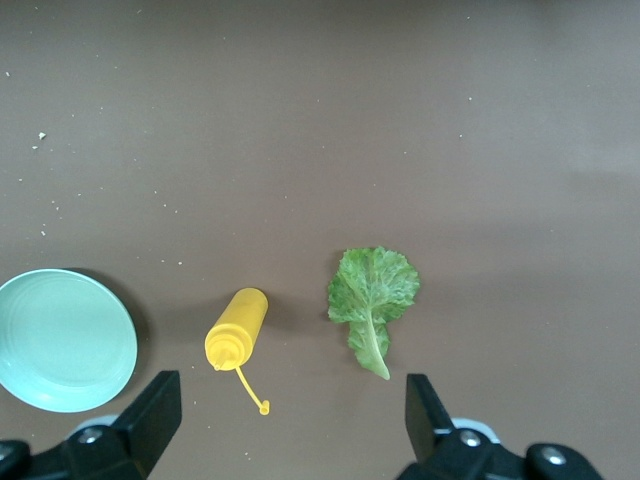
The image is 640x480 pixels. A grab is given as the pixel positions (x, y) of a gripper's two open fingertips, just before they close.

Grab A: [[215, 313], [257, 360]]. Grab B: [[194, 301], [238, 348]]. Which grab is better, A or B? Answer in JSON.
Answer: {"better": "A", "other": "finger_hits_object"}

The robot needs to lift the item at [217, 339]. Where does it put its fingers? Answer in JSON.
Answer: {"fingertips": [[200, 325], [261, 354]]}

